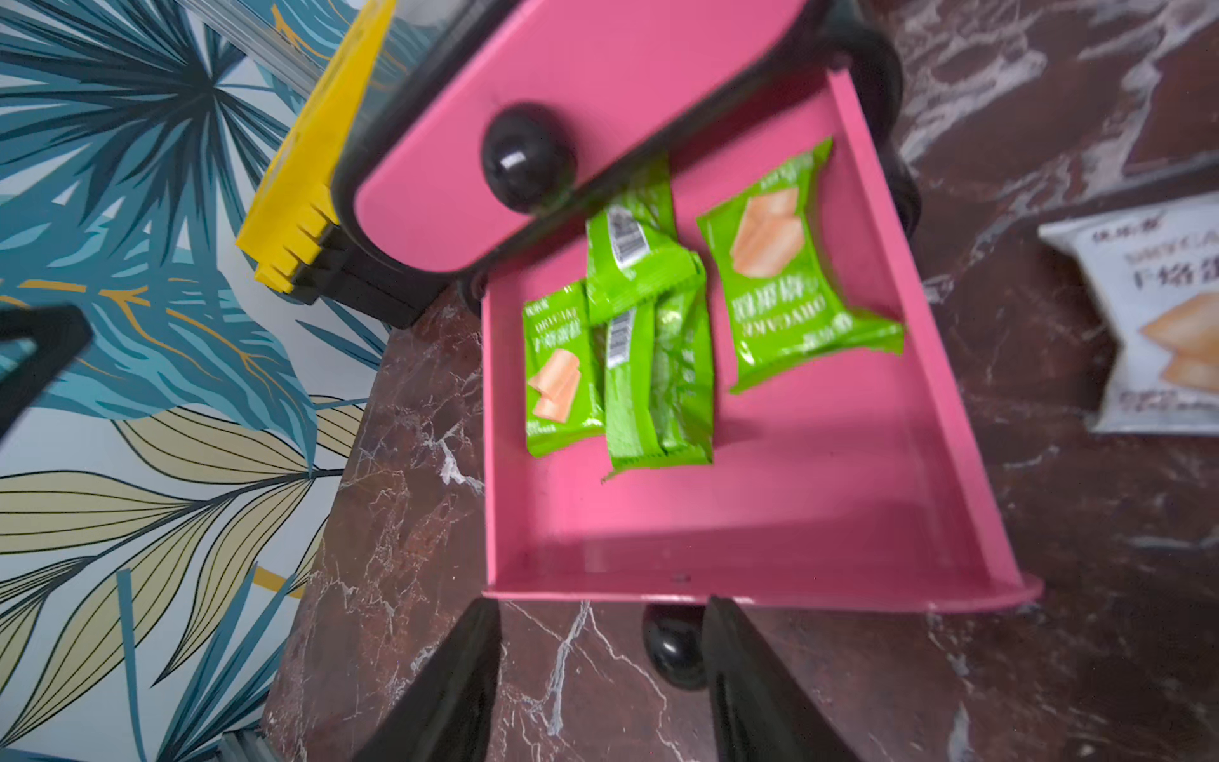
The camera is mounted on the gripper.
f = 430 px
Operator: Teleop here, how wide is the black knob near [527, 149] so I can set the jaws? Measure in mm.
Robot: Probably around 27 mm.
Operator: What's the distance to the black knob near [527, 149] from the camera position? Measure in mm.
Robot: 124 mm from the camera.
